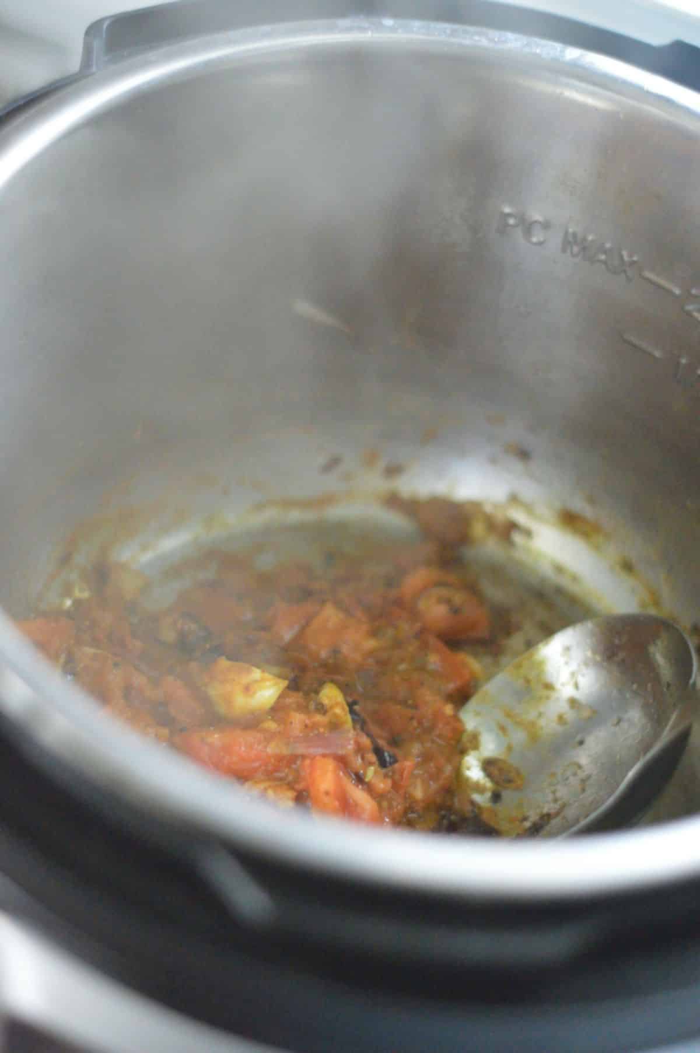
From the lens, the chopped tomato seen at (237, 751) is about 423 mm away.
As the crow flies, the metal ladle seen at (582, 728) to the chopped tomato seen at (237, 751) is 109 mm.
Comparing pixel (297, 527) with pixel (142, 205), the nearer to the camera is pixel (142, 205).
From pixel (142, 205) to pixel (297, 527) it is 137 mm.
